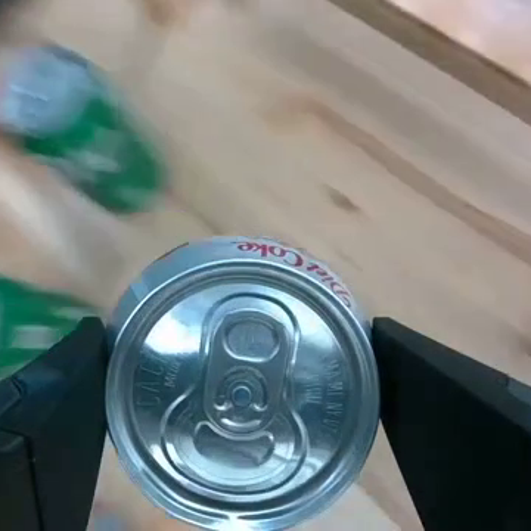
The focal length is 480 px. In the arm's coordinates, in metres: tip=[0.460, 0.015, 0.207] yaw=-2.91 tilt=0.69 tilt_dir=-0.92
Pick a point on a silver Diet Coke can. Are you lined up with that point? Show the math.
Silver Diet Coke can: at (239, 387)
Going straight down, the gripper lands at: (255, 343)
Gap right in the picture ≈ -0.001 m
Gap up in the picture ≈ -0.010 m
Picture right, in the arm's axes = (cos(yaw), sin(yaw)) = (cos(-2.91), sin(-2.91)) = (-0.973, -0.230)
Picture up, in the arm's axes = (-sin(yaw), cos(yaw)) = (0.230, -0.973)
Move = gap right × picture right + gap up × picture up = -0.001 × (-0.973, -0.230) + (-0.010) × (0.230, -0.973) = (-0.001, 0.010) m
Goal = tip + move = (0.460, 0.015) + (-0.001, 0.010) = (0.459, 0.025) m
Length of the move = √((-0.001)² + 0.010²) = 0.010 m
Lined up (within 0.02 m)? 0.010 < 0.02, so yes
